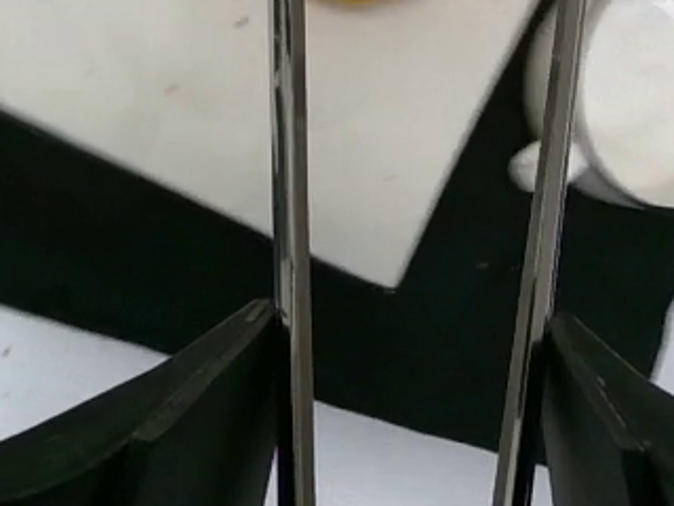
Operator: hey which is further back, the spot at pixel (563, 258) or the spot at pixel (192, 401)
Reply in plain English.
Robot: It would be the spot at pixel (563, 258).
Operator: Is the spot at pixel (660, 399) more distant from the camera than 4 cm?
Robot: Yes.
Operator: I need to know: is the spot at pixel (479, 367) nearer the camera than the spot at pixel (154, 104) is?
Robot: No.
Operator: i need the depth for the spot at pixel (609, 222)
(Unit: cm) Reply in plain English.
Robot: It's roughly 37.2 cm from the lens.
